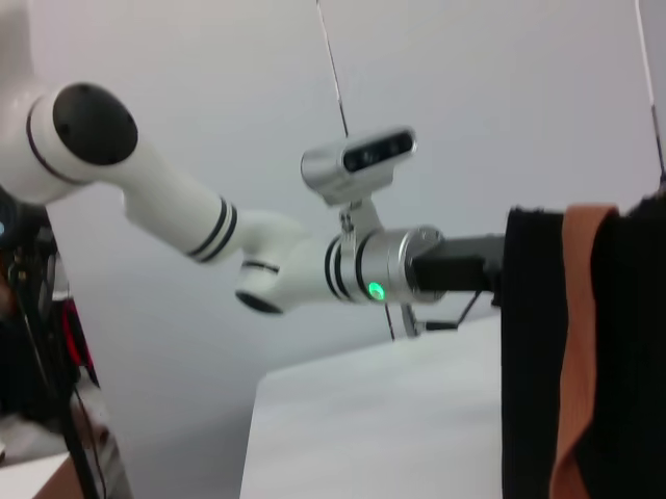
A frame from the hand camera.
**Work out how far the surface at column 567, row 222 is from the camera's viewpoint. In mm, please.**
about 290 mm

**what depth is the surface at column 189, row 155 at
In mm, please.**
about 823 mm

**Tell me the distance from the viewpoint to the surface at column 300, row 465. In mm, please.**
about 600 mm

